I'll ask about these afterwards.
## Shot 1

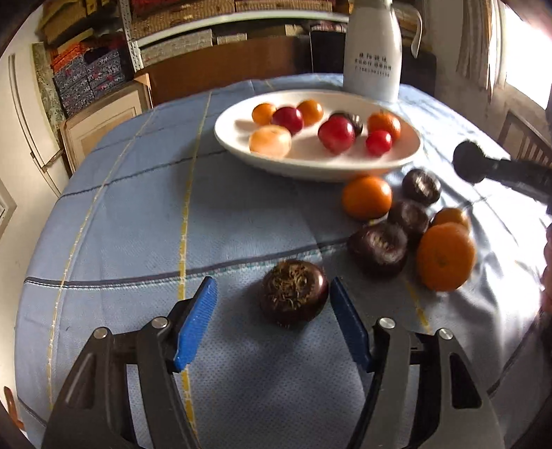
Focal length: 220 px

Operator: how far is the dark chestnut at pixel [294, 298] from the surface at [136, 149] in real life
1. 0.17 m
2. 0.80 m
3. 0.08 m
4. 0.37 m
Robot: 4
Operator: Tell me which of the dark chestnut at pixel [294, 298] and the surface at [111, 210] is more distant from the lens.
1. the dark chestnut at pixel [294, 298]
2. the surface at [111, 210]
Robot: 2
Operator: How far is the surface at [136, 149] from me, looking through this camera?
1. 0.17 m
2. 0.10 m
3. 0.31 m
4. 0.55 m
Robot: 3
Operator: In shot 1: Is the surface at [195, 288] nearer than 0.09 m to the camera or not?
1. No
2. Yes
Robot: 1
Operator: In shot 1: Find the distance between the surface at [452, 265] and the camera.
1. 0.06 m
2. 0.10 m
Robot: 2
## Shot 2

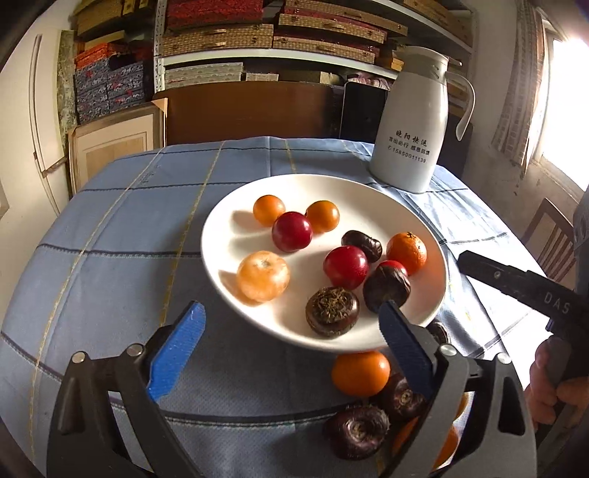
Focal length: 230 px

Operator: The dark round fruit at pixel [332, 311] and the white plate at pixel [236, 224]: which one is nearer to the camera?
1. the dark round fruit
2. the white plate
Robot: 1
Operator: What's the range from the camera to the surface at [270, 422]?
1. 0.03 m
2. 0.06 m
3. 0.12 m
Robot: 3
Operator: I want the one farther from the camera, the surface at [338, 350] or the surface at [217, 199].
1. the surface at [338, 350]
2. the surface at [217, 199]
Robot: 2
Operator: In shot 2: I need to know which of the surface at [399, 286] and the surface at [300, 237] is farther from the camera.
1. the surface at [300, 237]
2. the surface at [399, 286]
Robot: 1
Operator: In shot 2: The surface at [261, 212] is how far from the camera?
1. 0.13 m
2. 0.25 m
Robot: 2
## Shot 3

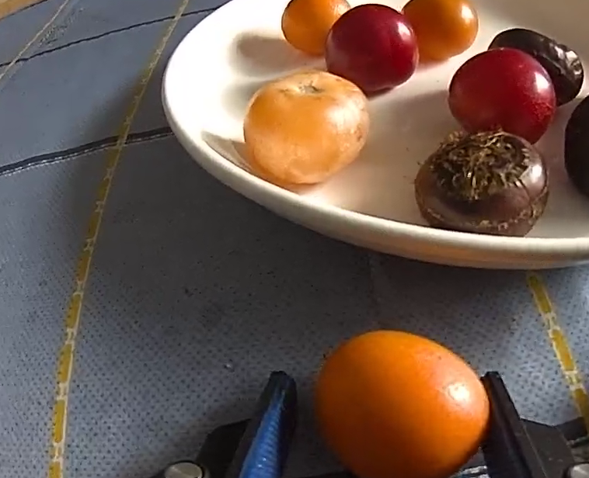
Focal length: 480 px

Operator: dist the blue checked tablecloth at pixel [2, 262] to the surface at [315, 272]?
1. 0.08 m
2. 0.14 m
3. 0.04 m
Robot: 2
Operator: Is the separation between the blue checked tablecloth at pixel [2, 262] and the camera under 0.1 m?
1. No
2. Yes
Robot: 1
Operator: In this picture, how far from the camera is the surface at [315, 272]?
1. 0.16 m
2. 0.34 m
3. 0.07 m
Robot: 1
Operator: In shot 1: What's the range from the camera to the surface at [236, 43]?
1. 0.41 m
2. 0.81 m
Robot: 2
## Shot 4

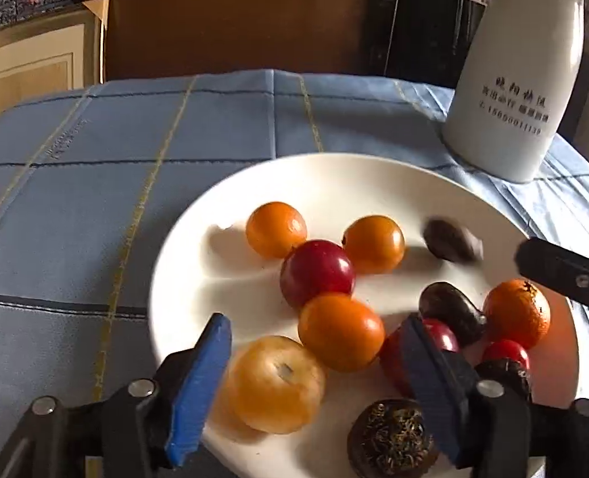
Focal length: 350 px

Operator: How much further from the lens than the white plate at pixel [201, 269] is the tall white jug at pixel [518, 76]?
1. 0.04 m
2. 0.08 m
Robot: 2
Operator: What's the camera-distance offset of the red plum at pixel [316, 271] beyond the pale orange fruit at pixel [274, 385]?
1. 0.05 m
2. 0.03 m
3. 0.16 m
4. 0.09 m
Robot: 1
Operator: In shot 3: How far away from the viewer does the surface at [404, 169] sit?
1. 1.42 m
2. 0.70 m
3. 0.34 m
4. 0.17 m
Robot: 4
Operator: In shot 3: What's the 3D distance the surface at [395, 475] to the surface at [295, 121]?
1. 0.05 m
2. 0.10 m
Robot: 2
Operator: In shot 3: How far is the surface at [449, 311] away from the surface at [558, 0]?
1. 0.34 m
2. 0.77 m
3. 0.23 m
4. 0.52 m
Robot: 3
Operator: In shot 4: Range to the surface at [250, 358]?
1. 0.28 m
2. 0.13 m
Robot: 2
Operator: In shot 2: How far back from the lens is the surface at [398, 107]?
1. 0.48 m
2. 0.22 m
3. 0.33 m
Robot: 3
